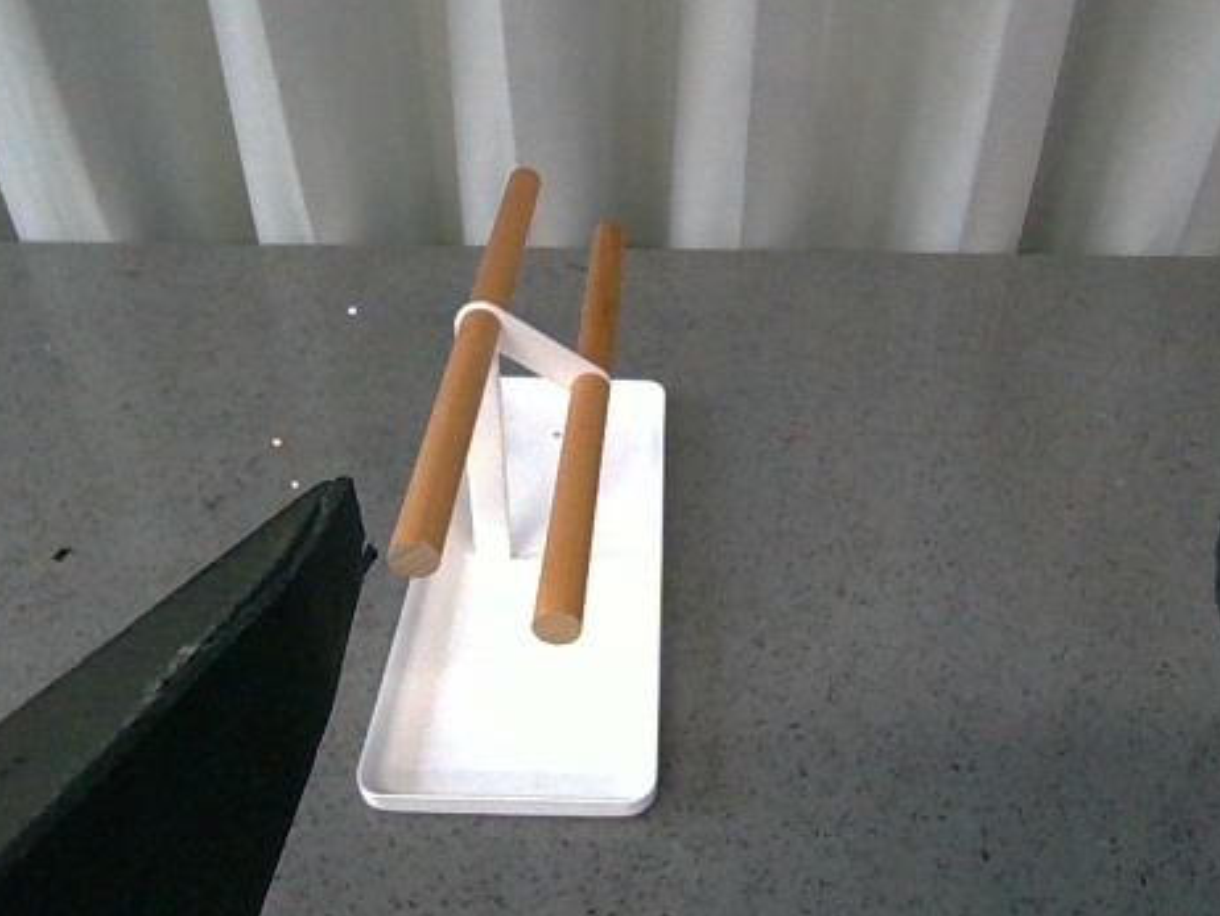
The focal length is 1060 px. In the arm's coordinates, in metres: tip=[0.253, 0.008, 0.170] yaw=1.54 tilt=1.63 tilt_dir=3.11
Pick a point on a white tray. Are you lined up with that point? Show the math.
White tray: at (521, 687)
Where the gripper would land, going straight down: below the image
Gap right in the image ≈ -0.067 m
Gap up in the image ≈ 0.224 m
Image right, in the arm's axes = (cos(yaw), sin(yaw)) = (cos(1.54), sin(1.54)) = (0.031, 1.000)
Image up, in the arm's axes = (-sin(yaw), cos(yaw)) = (-1.000, 0.031)
Move = gap right × image right + gap up × image up = -0.067 × (0.031, 1.000) + 0.224 × (-1.000, 0.031) = (-0.226, -0.060) m
New position = tip + move = (0.253, 0.008) + (-0.226, -0.060) = (0.027, -0.052) m
Length of the move = √((-0.226)² + (-0.060)²) = 0.234 m
Lined up (within 0.02 m)? 0.234 ≥ 0.02, so no
